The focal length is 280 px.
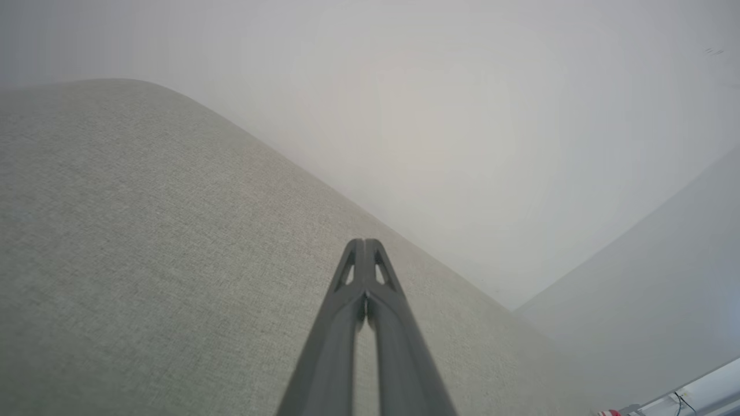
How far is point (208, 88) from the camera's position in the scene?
1.810 ft

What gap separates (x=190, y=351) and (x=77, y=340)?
5.7 cm

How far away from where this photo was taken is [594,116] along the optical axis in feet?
1.812

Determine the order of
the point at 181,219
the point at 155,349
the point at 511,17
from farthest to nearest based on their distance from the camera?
the point at 511,17 > the point at 181,219 > the point at 155,349

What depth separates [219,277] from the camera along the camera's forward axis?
0.216m

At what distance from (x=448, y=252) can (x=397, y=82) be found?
1.454 feet

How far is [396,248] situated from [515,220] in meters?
0.438

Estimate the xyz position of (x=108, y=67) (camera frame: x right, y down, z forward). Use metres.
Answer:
(-0.504, -0.255, 0.530)

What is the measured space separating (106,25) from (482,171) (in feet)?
2.598

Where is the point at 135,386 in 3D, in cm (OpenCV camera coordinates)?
(-12.4, 10.1, 14.5)

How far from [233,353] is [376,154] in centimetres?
48.5

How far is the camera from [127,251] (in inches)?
7.56

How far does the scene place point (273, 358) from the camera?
0.193 m

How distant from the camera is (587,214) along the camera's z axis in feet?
2.204

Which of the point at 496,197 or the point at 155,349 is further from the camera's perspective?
the point at 496,197

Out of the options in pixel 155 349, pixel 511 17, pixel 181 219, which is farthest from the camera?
pixel 511 17

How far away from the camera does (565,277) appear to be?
2.544 feet

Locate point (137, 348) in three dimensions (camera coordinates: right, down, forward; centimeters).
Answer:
(-13.1, 8.6, 15.6)

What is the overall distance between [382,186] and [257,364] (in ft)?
1.630

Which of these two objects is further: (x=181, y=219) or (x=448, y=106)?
(x=448, y=106)

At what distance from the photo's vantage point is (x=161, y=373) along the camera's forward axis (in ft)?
0.508

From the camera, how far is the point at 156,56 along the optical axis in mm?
525
